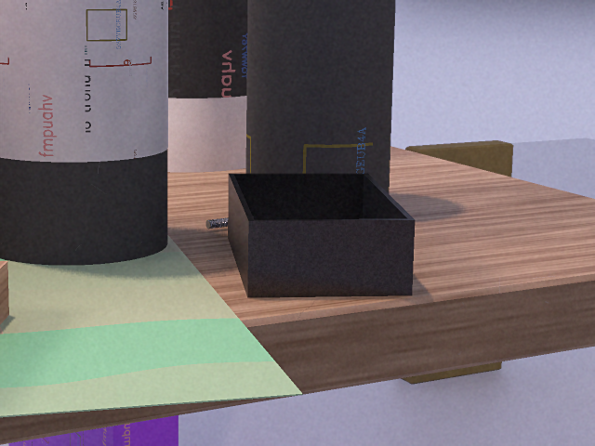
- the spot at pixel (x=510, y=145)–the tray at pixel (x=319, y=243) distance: 252.7 cm
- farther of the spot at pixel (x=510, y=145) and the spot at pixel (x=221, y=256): The spot at pixel (x=510, y=145)
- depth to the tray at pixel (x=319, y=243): 47.4 cm
